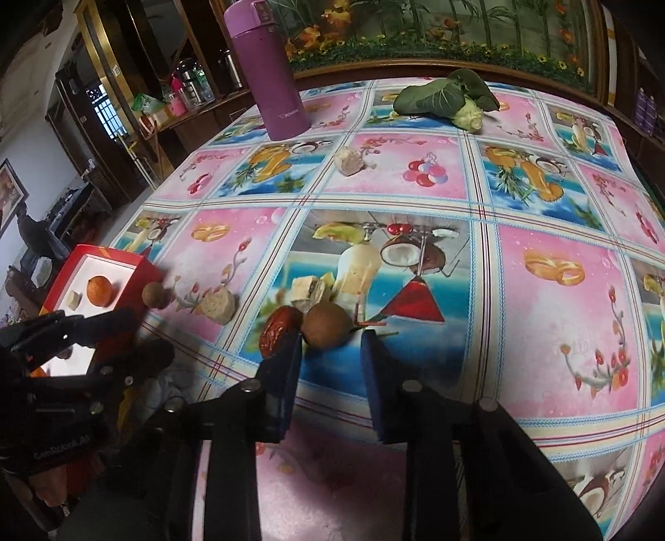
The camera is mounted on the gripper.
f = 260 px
Relative to the camera, what is the 3D location of the brown ball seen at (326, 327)? Give three values in mm along the axes x right, y down, z forward. Answer: (-1, 26, 122)
Where in 3D space is the purple flask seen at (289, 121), relative to the camera? Use the camera axes x right, y down, z forward and give the answer in mm. Answer: (-54, -211, 304)
